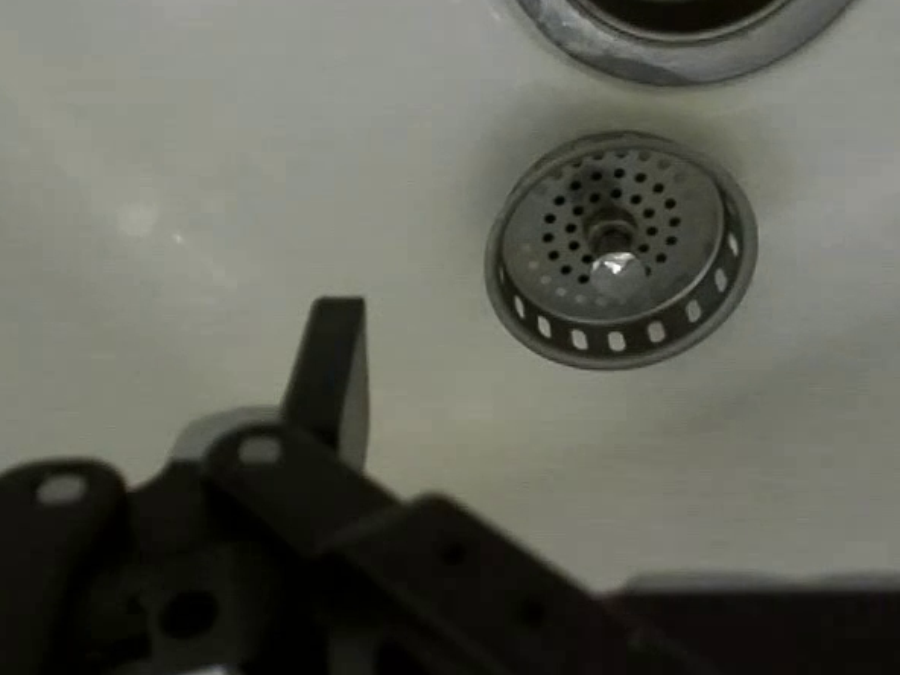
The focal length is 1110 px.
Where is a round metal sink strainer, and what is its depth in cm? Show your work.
Pixel: (621, 236)
Edge pixels: (509, 199), (731, 310)
Size in pixels = sqrt((731 - 509)^2 + (310 - 199)^2) = 248 px
Real size: about 8.0 cm
Distance from the camera = focal length * real size / size in pixels = 1110 * 8.0 / 248 = 35.8 cm
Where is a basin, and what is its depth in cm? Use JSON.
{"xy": [20, 64], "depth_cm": 34.4}
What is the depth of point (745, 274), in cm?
35.0
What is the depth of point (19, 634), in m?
0.09
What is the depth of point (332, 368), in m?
0.13
